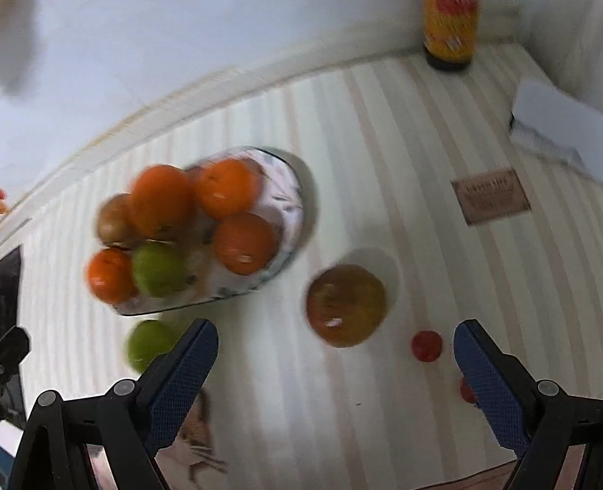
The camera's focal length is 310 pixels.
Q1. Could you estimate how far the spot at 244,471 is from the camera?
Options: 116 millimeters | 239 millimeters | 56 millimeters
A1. 239 millimeters

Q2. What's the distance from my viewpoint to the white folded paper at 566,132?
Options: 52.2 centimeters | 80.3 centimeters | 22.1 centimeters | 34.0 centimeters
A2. 22.1 centimeters

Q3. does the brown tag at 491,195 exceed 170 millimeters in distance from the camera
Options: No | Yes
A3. Yes

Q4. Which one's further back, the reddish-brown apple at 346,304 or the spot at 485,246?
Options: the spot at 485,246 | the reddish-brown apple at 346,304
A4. the spot at 485,246

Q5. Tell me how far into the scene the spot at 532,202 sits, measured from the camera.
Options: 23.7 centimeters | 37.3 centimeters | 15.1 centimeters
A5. 23.7 centimeters

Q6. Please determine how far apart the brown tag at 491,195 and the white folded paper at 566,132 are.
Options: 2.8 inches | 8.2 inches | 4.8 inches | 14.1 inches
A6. 4.8 inches

